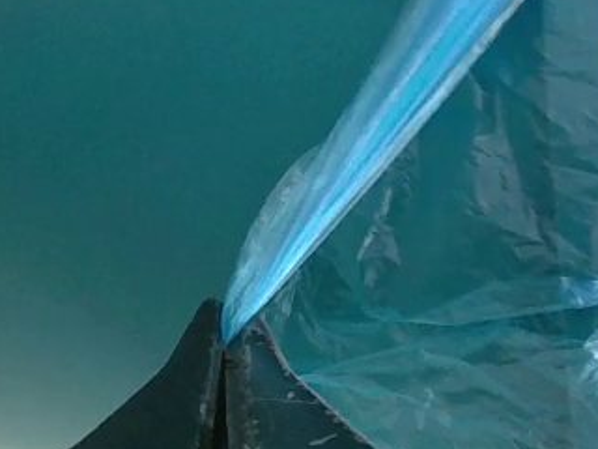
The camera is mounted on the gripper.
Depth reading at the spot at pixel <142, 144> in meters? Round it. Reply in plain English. Estimated at 0.16 metres.
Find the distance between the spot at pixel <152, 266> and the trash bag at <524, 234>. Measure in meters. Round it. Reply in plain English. My estimate is 0.07 metres.
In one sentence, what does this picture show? A dark two-fingered gripper pinches the edge of a thin, translucent bluish plastic sheet or bag, pulling it into a taut fold against a plain teal background.
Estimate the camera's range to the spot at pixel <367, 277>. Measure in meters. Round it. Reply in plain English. 0.15 metres.
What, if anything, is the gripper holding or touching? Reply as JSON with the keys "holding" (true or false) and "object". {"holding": true, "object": "thin translucent blue plastic film"}
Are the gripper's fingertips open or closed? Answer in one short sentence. The fingertips are closed together.
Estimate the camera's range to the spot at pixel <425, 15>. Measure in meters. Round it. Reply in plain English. 0.14 metres or so.
